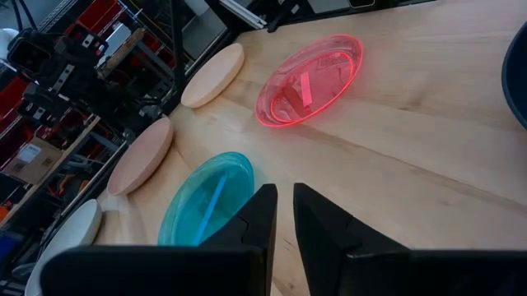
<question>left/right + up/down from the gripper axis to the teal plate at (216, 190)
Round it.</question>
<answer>left: 0.08 m, then down: 0.12 m</answer>
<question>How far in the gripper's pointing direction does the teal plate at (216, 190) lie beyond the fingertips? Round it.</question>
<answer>0.22 m</answer>
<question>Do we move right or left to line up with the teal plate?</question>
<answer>left</answer>
